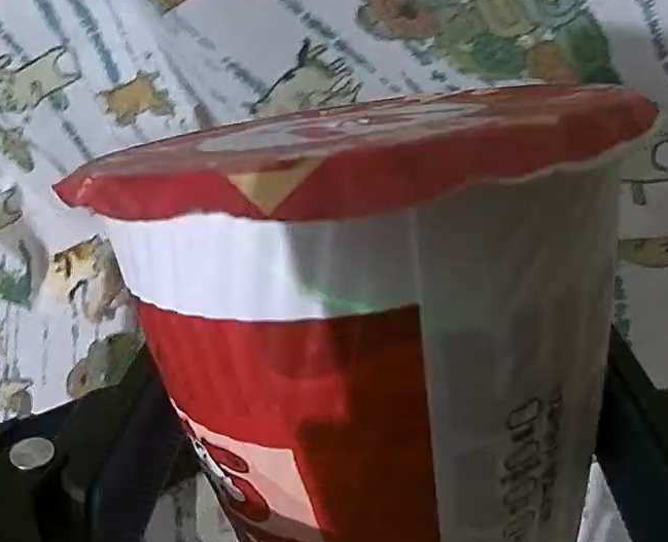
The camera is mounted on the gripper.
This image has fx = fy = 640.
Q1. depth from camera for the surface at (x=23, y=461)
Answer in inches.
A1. 3.2

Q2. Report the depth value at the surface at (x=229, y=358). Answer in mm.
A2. 67

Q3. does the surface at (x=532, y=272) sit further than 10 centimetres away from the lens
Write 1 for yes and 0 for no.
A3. 0

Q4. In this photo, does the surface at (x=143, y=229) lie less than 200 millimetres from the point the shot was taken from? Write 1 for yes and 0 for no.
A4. 1

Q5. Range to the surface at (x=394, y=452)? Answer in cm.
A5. 6.8

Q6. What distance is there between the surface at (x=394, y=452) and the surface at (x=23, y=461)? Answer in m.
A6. 0.053

